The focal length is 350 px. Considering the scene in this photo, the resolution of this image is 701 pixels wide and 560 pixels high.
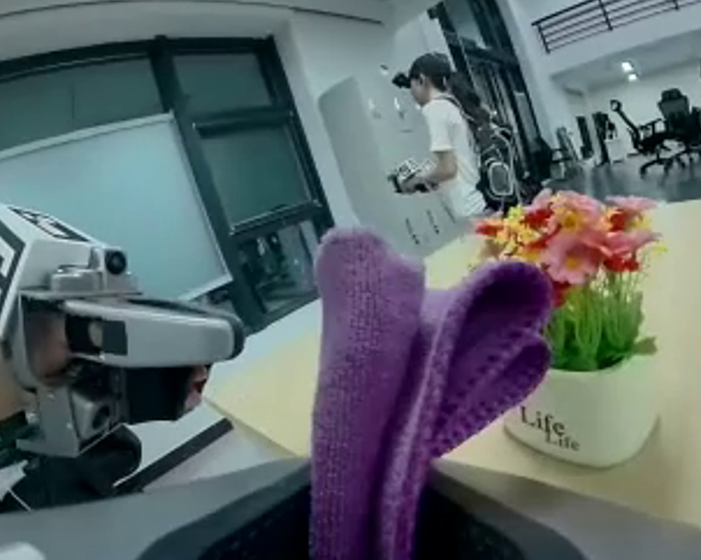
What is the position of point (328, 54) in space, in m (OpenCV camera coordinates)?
(-0.211, -1.936, 2.738)

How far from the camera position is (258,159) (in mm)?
2696

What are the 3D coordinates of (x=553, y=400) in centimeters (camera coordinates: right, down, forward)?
(14.5, 8.7, 22.0)

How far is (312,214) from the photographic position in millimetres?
2908

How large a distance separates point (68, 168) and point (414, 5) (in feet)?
10.818

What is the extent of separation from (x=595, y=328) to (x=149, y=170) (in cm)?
259.2

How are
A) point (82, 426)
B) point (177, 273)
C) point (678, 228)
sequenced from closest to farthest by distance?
point (82, 426) → point (678, 228) → point (177, 273)

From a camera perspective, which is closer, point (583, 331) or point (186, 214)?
point (583, 331)

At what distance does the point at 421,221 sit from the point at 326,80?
142.8cm

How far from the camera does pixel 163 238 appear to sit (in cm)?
218.4

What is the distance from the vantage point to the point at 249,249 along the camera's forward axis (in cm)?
256.8

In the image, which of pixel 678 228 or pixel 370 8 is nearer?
pixel 678 228

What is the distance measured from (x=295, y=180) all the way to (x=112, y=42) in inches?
68.96

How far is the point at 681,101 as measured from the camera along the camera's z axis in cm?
350.7

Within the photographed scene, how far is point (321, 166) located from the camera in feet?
9.230

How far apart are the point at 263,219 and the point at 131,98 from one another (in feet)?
4.297

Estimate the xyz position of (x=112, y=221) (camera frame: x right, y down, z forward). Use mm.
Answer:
(-1503, -368, 1999)

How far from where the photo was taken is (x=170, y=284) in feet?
7.147

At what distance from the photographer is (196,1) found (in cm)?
202.3

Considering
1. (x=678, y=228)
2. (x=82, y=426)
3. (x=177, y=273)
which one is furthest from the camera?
(x=177, y=273)

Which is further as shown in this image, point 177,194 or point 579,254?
point 177,194

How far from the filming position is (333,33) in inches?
110.06

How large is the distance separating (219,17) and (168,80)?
0.603 meters
